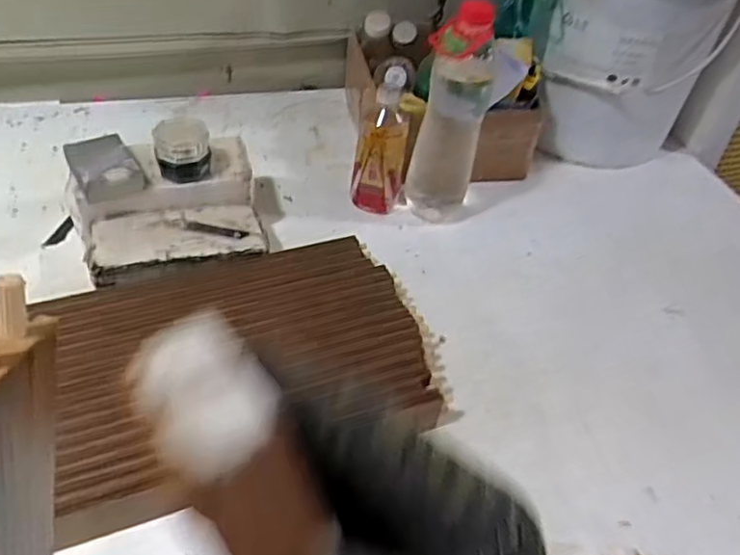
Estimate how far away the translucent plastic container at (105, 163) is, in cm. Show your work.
Opposite edges: (76, 183), (140, 163)
True span ~ 8.2 cm
Apparent span = sqrt((140 - 76)**2 + (183 - 163)**2) = 67 px
Focal length ~ 660 px
Distance from the camera = focal length * true span / apparent span = 660 * 8.2 / 67 = 80.8 cm
